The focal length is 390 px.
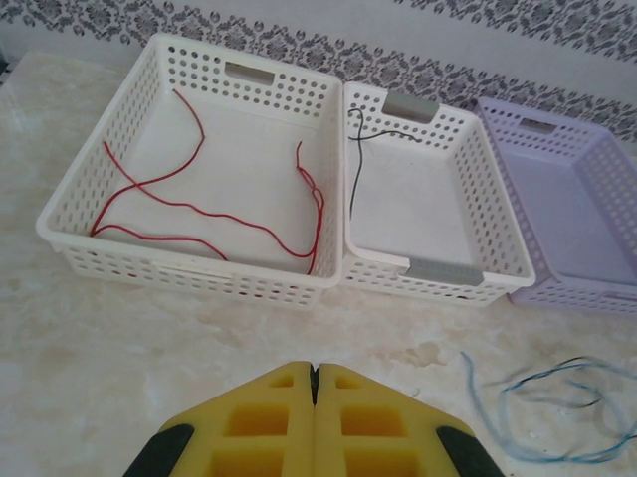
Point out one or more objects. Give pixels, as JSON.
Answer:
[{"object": "red cable", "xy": [214, 215]}]

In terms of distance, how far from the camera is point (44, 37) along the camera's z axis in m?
0.533

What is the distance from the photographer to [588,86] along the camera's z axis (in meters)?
0.652

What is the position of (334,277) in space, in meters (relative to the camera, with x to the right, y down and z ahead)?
(0.020, 0.032, 0.345)

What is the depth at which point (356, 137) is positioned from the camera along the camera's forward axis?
597mm

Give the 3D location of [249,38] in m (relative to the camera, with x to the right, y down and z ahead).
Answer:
(-0.089, -0.291, 0.554)

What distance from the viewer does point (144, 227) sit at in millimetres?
421

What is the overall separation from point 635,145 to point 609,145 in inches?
7.57

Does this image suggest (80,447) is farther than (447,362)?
No

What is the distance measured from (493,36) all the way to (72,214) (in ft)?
1.975

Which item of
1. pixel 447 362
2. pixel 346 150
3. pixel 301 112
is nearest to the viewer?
pixel 447 362

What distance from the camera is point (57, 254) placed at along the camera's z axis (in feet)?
1.253

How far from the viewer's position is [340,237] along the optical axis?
0.374 meters

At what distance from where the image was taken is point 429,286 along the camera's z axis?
0.422m

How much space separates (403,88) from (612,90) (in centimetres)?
36.5

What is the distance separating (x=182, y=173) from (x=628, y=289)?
53.1 cm

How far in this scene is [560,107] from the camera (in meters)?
0.683

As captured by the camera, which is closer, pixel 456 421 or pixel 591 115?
pixel 456 421
